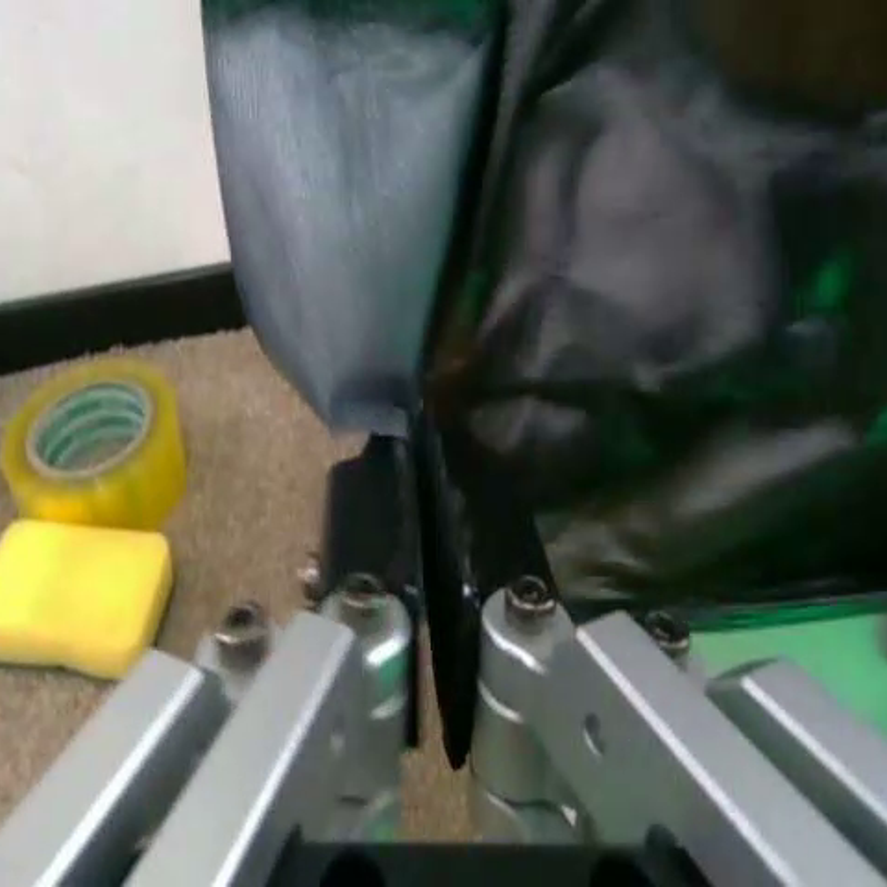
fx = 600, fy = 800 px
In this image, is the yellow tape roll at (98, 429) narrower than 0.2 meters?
yes
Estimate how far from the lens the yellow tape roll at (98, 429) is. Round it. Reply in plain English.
The camera is separated from the yellow tape roll at (98, 429) by 47 centimeters.
